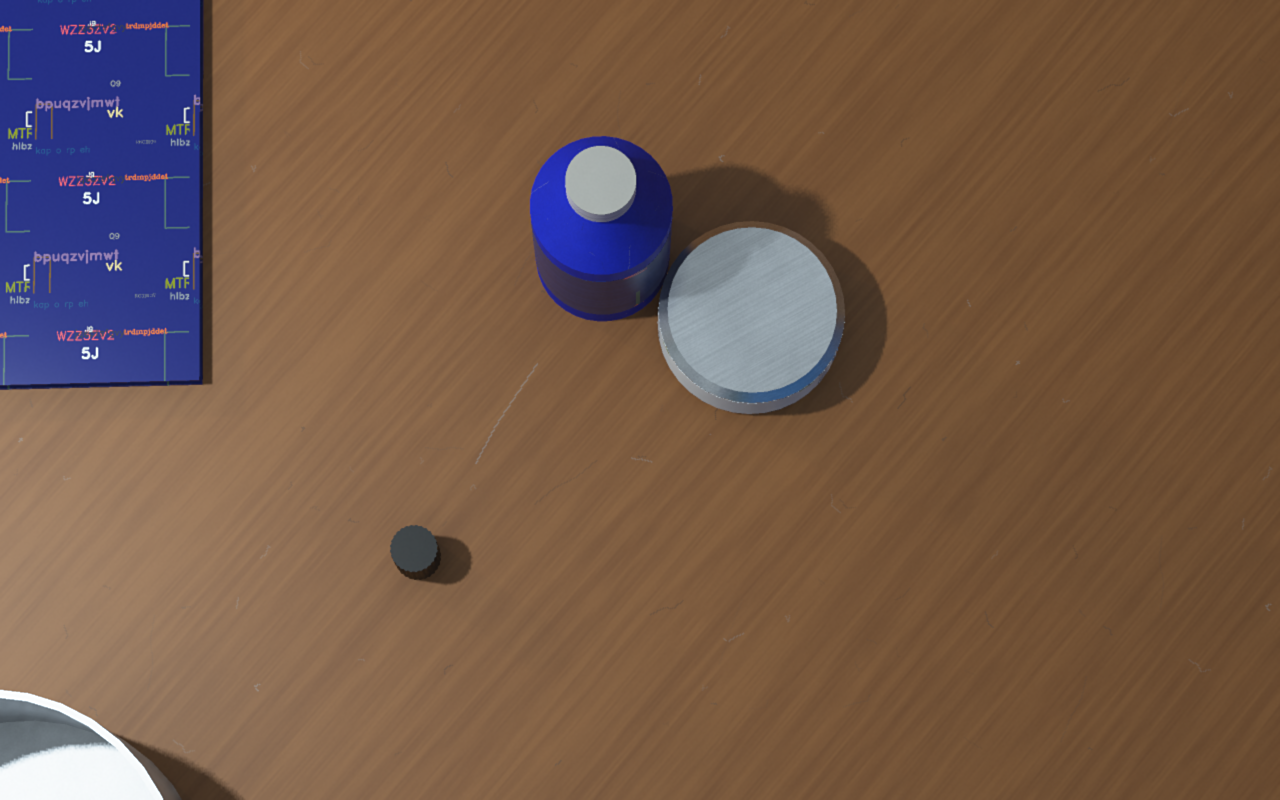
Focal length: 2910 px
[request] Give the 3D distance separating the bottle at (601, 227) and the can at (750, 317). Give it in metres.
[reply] Just about 0.11 m.
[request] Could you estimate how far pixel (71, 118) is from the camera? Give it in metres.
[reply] Maybe 1.36 m.
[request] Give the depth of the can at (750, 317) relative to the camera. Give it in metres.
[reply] Roughly 1.32 m from the viewpoint.
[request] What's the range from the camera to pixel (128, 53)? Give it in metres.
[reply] Approximately 1.37 m.
